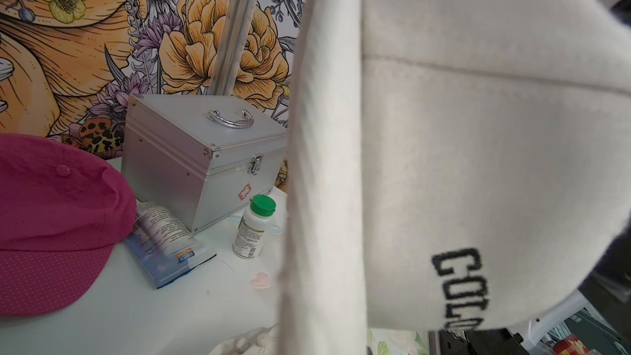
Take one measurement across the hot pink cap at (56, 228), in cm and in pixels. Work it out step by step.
True size ≈ 21.1 cm
Edges: (56, 142), (56, 310)
Size in pixels = 310 - 142 = 168 px
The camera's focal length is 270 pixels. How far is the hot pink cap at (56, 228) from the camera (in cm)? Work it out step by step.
Depth = focal length × true size / size in pixels = 270 × 21.1 / 168 = 33.9 cm
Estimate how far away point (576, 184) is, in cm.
6.8
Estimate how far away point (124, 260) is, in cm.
38.0
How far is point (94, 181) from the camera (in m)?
0.373
